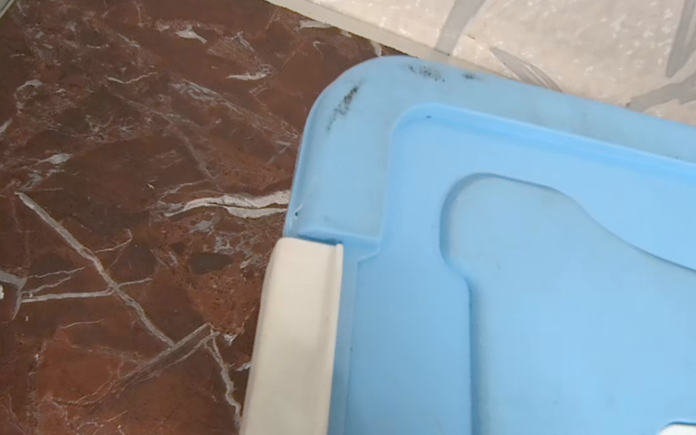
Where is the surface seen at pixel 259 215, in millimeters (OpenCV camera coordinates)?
(-64, -1, 317)

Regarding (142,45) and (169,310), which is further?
(142,45)

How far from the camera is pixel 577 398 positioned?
12.0 centimetres

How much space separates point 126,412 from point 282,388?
0.20m

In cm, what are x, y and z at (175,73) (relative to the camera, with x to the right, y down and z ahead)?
(-13.7, -10.6, 35.3)

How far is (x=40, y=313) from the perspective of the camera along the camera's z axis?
0.859ft

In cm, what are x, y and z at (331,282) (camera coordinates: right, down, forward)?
(-0.4, 1.6, 11.3)

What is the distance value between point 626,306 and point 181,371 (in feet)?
0.78

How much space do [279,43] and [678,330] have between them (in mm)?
348

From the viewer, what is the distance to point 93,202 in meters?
0.30

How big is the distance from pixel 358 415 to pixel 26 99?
33.9 centimetres

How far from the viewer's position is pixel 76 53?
34.2 centimetres

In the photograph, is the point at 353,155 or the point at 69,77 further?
the point at 69,77

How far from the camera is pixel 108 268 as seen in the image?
280 millimetres

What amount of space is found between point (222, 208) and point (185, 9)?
18.0 centimetres

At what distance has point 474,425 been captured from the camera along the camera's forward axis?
0.11 m

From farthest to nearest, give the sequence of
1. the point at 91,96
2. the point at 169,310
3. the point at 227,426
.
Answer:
the point at 91,96
the point at 169,310
the point at 227,426

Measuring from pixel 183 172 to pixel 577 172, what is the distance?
0.26 meters

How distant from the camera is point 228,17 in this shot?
1.272 feet

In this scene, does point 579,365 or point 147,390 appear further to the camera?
point 147,390

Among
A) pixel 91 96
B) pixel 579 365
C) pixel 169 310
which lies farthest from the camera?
pixel 91 96

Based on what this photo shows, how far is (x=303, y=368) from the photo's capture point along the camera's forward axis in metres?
0.10

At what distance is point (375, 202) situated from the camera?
0.13 m
